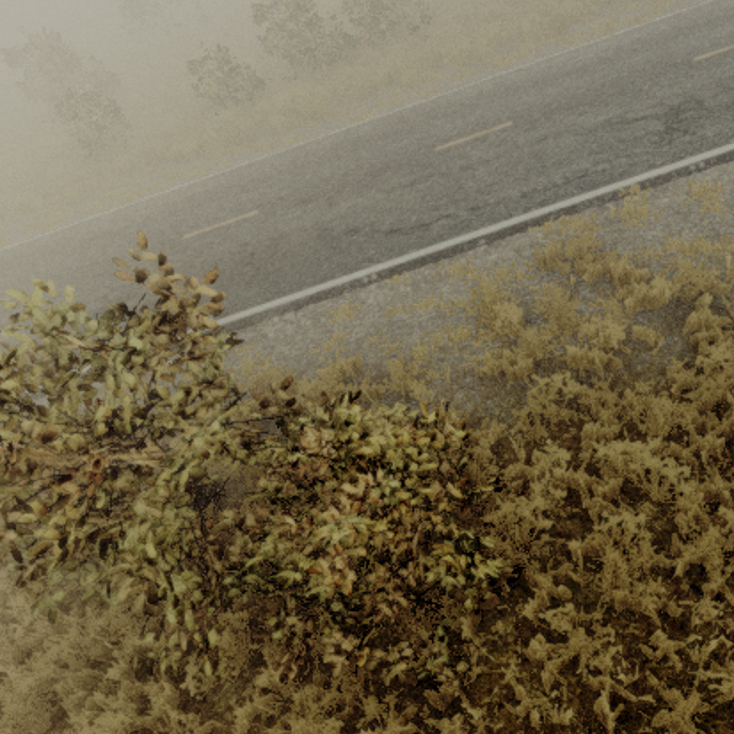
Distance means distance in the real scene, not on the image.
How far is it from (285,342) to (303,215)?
147 inches

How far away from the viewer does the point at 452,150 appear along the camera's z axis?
12.1m

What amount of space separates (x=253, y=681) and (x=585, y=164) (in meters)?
9.62

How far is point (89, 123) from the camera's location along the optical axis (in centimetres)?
2029

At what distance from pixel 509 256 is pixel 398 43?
13196 mm

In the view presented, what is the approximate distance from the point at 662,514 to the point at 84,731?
5768 mm

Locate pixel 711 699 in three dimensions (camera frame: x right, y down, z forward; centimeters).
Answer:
(278, 268, 429)

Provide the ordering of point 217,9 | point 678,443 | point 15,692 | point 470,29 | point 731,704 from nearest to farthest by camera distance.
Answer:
1. point 731,704
2. point 678,443
3. point 15,692
4. point 470,29
5. point 217,9

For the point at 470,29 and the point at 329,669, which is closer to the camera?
the point at 329,669

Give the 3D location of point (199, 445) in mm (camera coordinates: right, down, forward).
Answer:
(-1353, 648, 4794)

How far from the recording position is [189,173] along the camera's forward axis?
55.2 ft

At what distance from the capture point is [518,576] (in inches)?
218

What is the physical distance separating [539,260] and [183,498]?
6.03 m

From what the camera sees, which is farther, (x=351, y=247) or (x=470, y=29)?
(x=470, y=29)

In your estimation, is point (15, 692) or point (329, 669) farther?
point (15, 692)

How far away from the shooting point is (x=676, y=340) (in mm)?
6910

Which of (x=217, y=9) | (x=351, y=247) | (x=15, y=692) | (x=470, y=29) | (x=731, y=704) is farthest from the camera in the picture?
(x=217, y=9)

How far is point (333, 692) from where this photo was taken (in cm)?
494

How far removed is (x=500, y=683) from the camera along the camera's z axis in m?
4.91

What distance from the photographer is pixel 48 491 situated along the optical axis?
5.61m

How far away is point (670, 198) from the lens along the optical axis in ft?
29.4

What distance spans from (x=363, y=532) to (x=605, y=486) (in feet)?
9.99

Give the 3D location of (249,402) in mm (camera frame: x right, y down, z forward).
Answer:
(-1598, 503, 8067)
